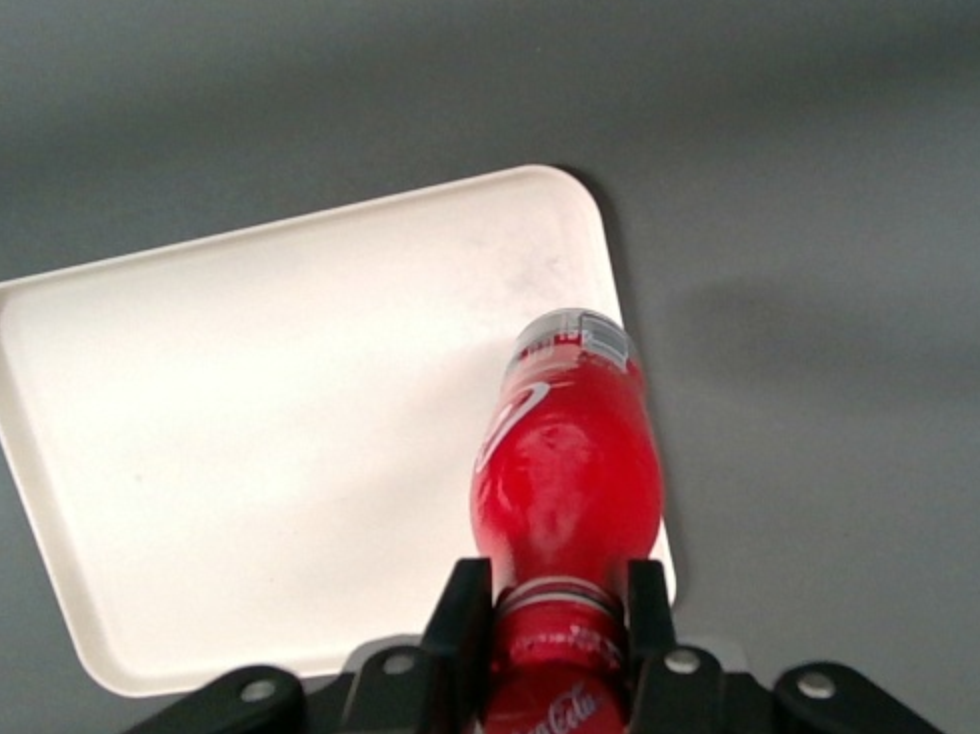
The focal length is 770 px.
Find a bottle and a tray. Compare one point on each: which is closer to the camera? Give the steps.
Bottle: at (569, 483), depth ≈ 17.6 cm
Tray: at (239, 417), depth ≈ 43.8 cm
Comparison: 17.6 < 43.8
Closer: bottle
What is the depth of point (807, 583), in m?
0.426
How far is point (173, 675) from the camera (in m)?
0.480
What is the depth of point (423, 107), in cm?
39.3
